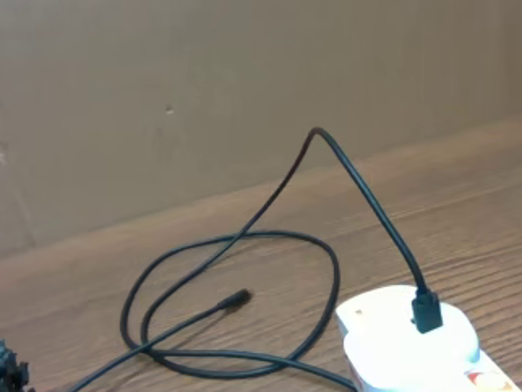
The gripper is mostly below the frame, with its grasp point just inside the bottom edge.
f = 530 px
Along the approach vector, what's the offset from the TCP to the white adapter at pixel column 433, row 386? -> 5.1 in forward.
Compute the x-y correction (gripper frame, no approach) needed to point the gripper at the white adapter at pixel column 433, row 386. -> It's 2.8 in right and 5.3 in down.
